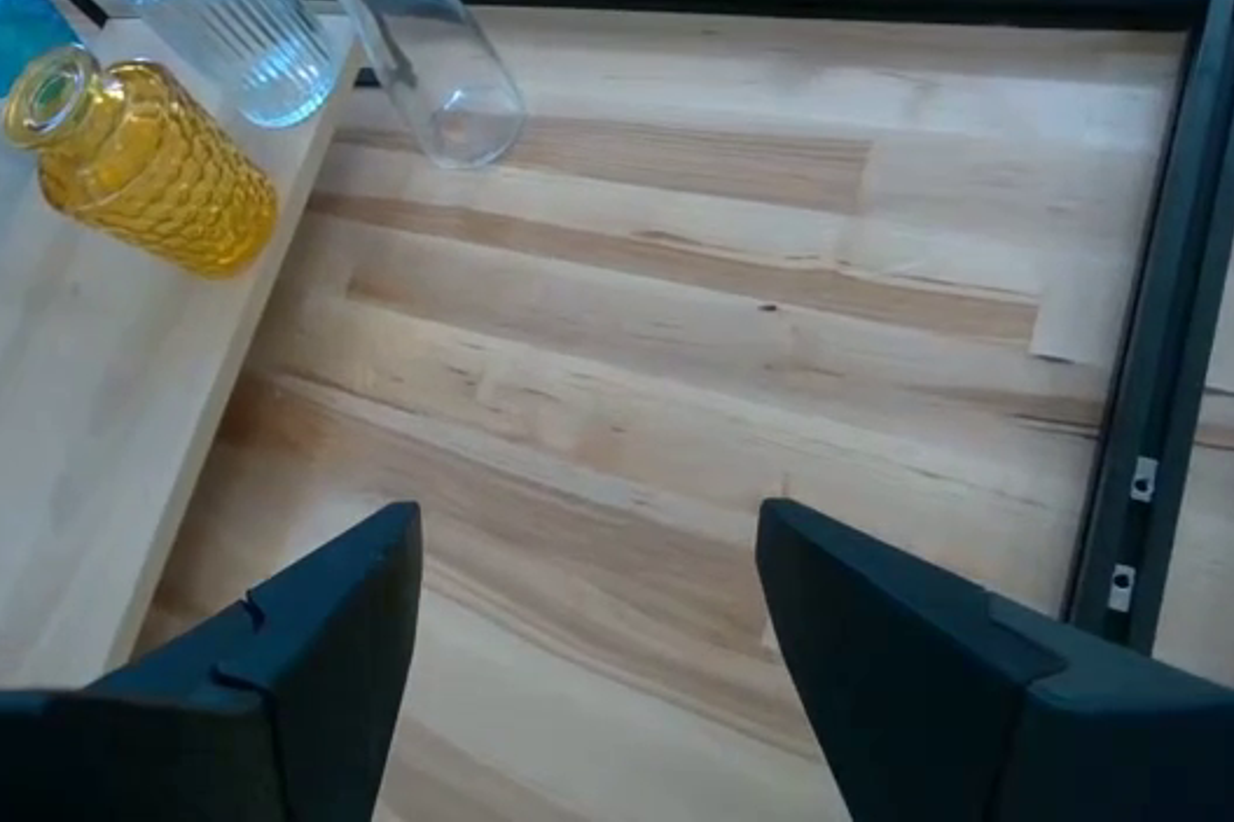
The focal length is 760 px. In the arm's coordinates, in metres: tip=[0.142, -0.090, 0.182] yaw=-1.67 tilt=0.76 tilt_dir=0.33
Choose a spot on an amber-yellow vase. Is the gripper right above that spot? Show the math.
Amber-yellow vase: pixel (148, 176)
Going straight down, the gripper lands at: (751, 609)
Gap right in the image ~ -0.205 m
Gap up in the image ~ 0.162 m
Image right, in the arm's axes = (cos(yaw), sin(yaw)) = (cos(-1.67), sin(-1.67)) = (-0.099, -0.995)
Image up, in the arm's axes = (-sin(yaw), cos(yaw)) = (0.995, -0.099)
Move = gap right * image right + gap up * image up = -0.205 * (-0.099, -0.995) + 0.162 * (0.995, -0.099) = (0.181, 0.188) m
New position = tip + move = (0.142, -0.090) + (0.181, 0.188) = (0.323, 0.098) m
Distance to move = sqrt(0.181**2 + 0.188**2) = 0.261 m
Lined up (within 0.02 m)? 0.261 >= 0.02, so no
